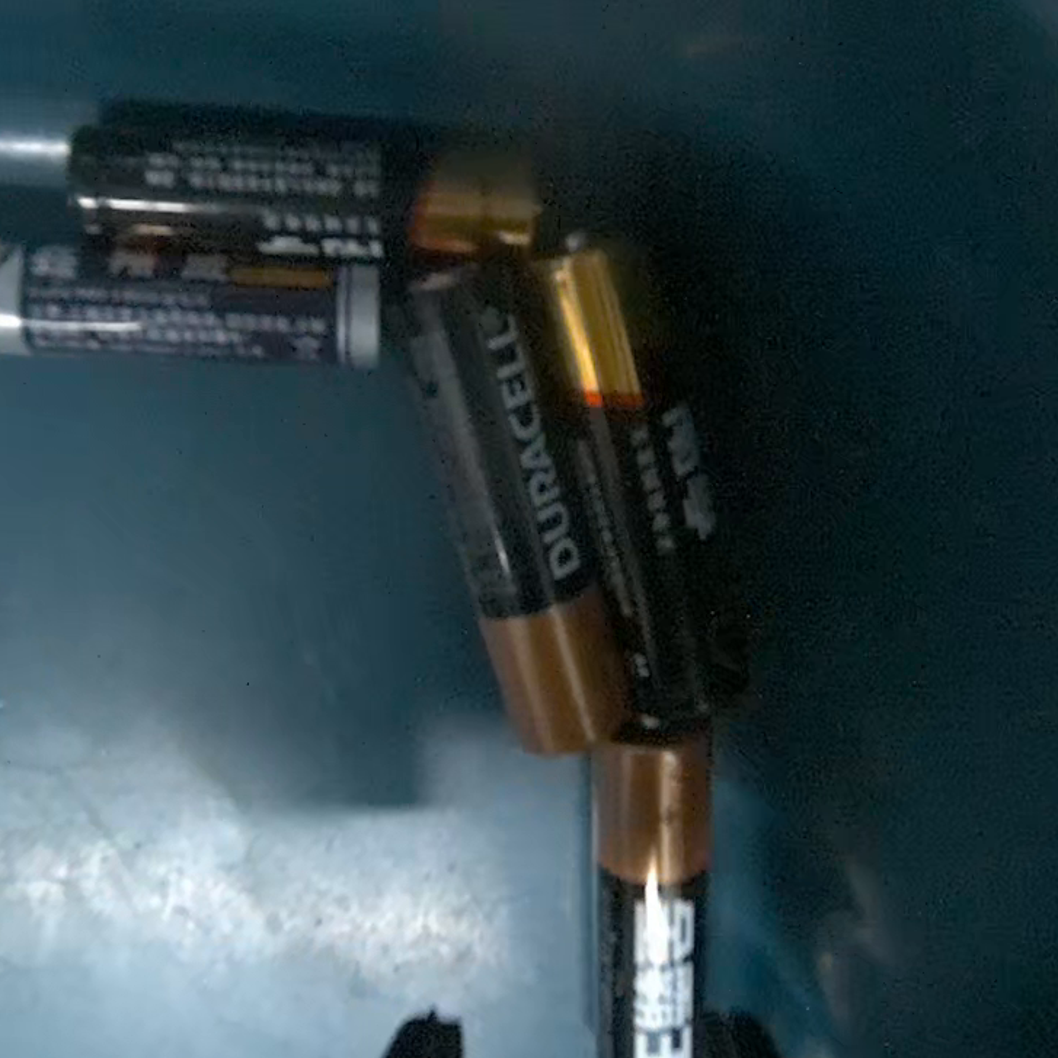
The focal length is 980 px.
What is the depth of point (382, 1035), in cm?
12.5
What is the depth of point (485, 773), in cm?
11.9
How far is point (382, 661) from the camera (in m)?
0.11
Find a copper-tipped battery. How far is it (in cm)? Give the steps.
Location: (494, 411)
Edges: (455, 265), (580, 751)
Size in pixels = √((580 − 455)² + (751 − 265)²) = 502 px
Real size ≈ 4.8 cm
Distance from the camera = focal length × real size ÷ size in pixels = 980 × 4.8 ÷ 502 = 9.4 cm
